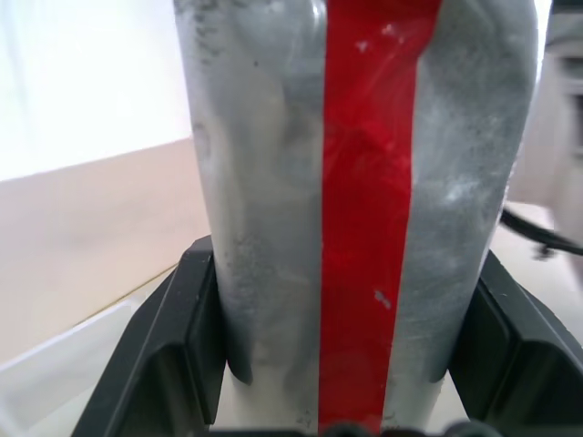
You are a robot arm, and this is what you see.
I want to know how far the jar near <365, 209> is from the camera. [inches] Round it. 2 in
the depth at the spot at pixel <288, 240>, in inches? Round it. 2 in
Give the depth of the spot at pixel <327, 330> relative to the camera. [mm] 61 mm
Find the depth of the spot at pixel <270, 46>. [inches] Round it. 2 in
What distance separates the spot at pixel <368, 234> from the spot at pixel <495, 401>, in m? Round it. 0.04 m
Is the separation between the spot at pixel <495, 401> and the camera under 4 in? Yep
